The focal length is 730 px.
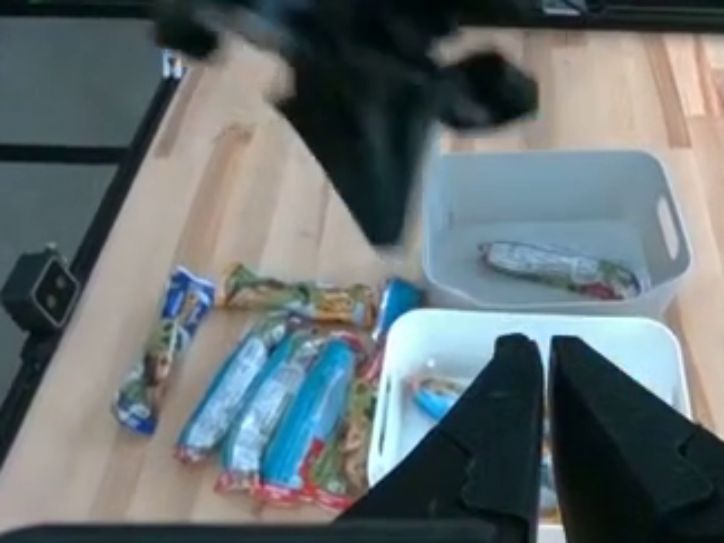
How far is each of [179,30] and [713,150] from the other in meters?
0.573

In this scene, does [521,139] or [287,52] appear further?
[521,139]

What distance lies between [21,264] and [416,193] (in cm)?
39.6

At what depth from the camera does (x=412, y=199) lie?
12.33 inches

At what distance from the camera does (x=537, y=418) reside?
0.252 feet

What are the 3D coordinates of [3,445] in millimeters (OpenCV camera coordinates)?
(-247, 122, 565)

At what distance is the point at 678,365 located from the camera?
453mm

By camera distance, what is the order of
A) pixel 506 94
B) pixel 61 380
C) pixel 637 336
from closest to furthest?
pixel 506 94
pixel 637 336
pixel 61 380

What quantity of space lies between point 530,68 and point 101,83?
1747 millimetres

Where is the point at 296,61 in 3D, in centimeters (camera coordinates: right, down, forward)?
(-2.5, -8.4, 29.8)

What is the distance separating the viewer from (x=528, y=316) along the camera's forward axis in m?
0.484

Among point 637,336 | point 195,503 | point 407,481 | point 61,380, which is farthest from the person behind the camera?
point 61,380

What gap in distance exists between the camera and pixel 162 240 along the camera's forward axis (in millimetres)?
674

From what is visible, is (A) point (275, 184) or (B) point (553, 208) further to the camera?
(A) point (275, 184)

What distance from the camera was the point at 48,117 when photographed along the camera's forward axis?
2153 millimetres

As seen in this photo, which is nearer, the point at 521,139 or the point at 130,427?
the point at 130,427

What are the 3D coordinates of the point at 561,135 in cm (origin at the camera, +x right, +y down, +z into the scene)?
(20.2, -13.8, 70.9)

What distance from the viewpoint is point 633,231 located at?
601 mm

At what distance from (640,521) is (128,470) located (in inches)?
20.60

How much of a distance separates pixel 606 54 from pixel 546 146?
0.580ft

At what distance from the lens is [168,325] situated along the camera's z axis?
0.586 meters

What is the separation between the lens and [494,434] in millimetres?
72

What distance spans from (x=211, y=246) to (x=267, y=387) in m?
0.171
